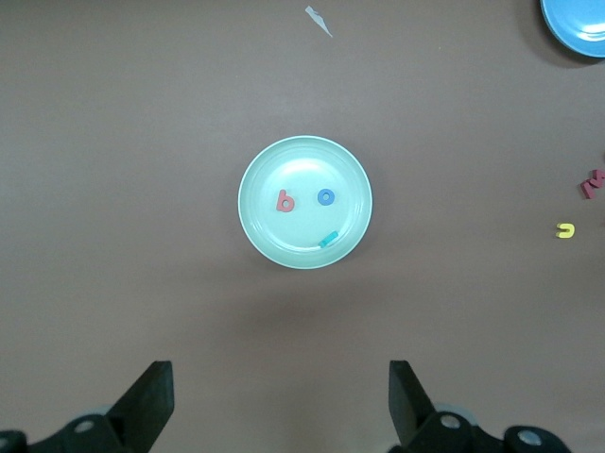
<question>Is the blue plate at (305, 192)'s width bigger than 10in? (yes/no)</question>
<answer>No</answer>
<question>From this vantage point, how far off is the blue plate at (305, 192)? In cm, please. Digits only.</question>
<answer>55.7</answer>
